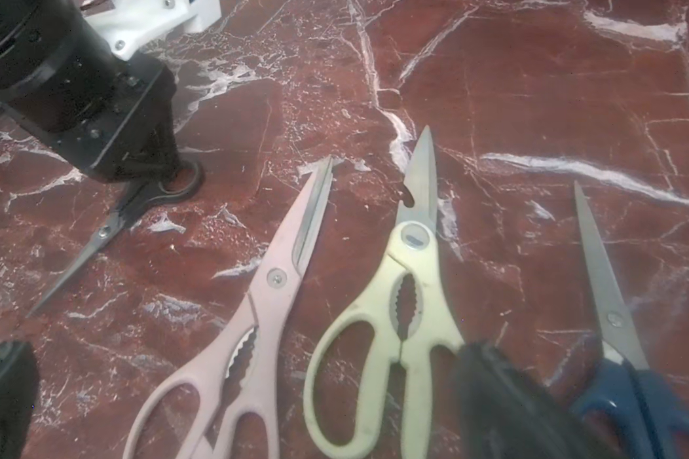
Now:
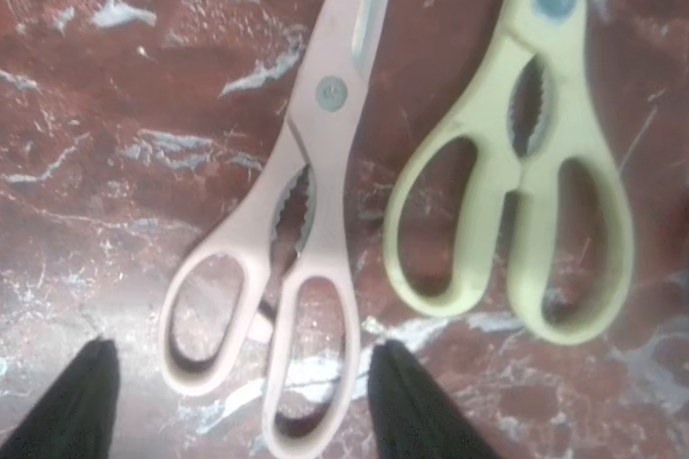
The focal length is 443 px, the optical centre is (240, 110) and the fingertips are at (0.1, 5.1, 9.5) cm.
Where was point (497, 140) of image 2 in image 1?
[382, 320]
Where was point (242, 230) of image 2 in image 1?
[202, 365]
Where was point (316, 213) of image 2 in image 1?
[256, 357]
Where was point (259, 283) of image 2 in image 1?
[208, 410]
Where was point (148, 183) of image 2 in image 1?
[153, 329]
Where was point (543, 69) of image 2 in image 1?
[414, 279]
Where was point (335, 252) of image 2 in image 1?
[266, 391]
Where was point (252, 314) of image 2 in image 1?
[199, 437]
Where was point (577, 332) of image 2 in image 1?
out of view
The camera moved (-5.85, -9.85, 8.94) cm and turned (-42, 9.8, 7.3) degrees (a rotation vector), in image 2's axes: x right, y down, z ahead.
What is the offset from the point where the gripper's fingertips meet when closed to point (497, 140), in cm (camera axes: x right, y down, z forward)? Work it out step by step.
Same point in image 1: (382, 320)
Lens distortion: small
Corrected for the turn = (382, 320) rotated by (42, -9.8, -7.3) degrees = (297, -37)
Shift in x = 297 - 497 = -200 px
Pixels from centre = 297 - 240 = 57 px
Depth = (focal length · move right - pixels from centre · move ahead) / shift = (443 · (-5.85) - 57 · 8.94) / (-200) = (-2591.55 - 509.58) / (-200) = -3101.13 / (-200) = 15.5 cm
Right of the camera = (x - centre x) · depth / focal length = (497 - 240) · 15.5 / 443 = 9.0 cm
Down from the camera = (y - centre y) · depth / focal length = (140 - 110) · 15.5 / 443 = 1.0 cm
From the fingertips = (right, down, depth) - fingertips = (9.0, 1.0, 15.5) - (0.1, 5.1, 9.5) = (8.9, -4.1, 6.0) cm
Between the fingers? no
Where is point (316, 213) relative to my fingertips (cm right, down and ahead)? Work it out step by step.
Same point in image 1: (256, 357)
Lens distortion: small
Corrected for the turn = (256, 357) rotated by (42, -9.8, -7.3) degrees = (187, 11)
Shift in y = 11 - 213 = -202 px
Pixels from centre = 11 - 110 = -99 px
Depth = (focal length · move down - pixels from centre · move ahead) / shift = (443 · (-9.85) - (-99) · 8.94) / (-202) = (-4363.55 - (-885.06)) / (-202) = -3478.49 / (-202) = 17.2 cm
Right of the camera ≈ 2.9 cm
Down from the camera ≈ 3.7 cm
From the fingertips = (right, down, depth) - fingertips = (2.9, 3.7, 17.2) - (0.1, 5.1, 9.5) = (2.8, -1.4, 7.7) cm
Between the fingers? no
